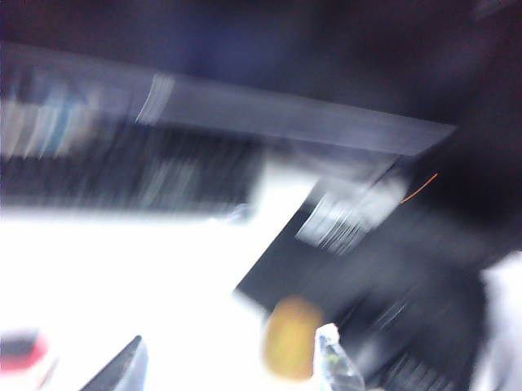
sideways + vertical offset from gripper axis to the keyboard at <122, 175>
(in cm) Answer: left 17.3 cm / down 13.6 cm
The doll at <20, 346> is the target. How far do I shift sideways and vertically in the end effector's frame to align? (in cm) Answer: left 19.2 cm / down 18.0 cm
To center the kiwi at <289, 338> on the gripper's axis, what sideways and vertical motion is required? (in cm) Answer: right 2.6 cm / down 18.8 cm
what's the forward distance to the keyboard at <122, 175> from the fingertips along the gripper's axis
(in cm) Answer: roughly 33.4 cm
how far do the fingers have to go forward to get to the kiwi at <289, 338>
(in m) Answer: roughly 0.144 m
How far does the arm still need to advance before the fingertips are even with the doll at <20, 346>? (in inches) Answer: roughly 4.9 in
